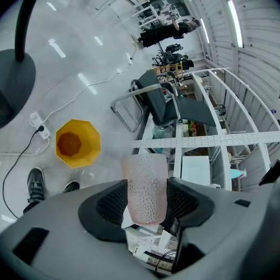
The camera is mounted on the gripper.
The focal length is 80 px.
Camera distance of the bin seen at (77, 143)?
Options: 0.871 metres | 0.214 metres | 0.342 metres | 0.546 metres

0.546 metres

Say the depth of the black chair seen at (160, 104).
Options: 0.830 metres | 0.550 metres | 1.254 metres

0.830 metres

From where this photo was taken, how far away is pixel (201, 183)?
Options: 0.539 metres | 0.265 metres

0.539 metres

Tell me the distance from the viewpoint to pixel (122, 72).
Options: 0.966 metres | 2.778 metres | 1.639 metres

0.966 metres

